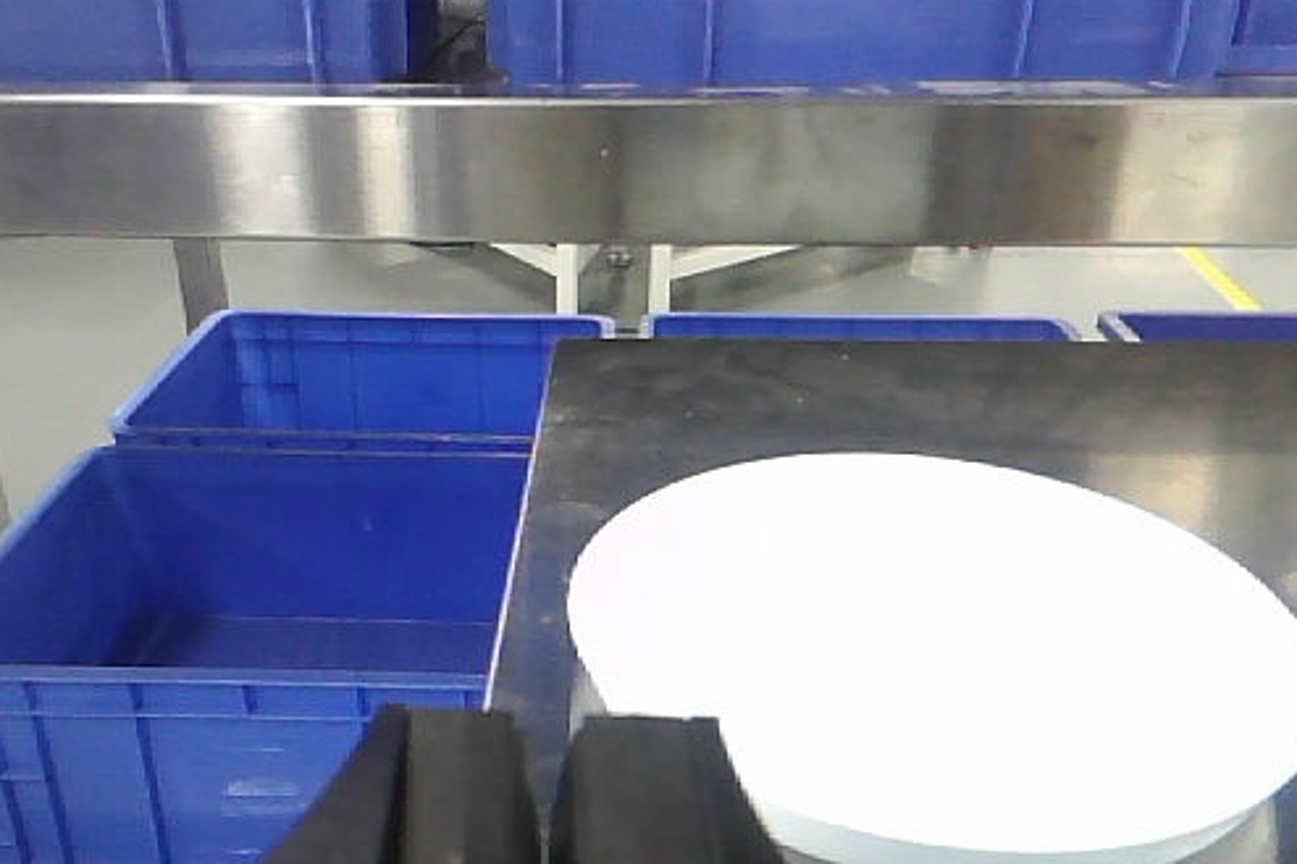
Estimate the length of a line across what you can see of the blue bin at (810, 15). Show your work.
Actual size ≈ 31.8 cm
Edge pixels: (489, 15), (1235, 15)
Apparent size = 1235 − 489 = 746 px
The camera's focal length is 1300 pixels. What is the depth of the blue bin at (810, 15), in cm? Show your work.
Distance = focal length × actual size ÷ apparent size = 1300 × 31.8 ÷ 746 = 55.4 cm
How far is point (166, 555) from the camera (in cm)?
112.7
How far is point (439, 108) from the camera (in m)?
0.536
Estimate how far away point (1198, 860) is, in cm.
29.4
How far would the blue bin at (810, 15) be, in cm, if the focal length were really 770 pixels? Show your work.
Distance = focal length × actual size ÷ apparent size = 770 × 31.8 ÷ 746 = 32.8 cm
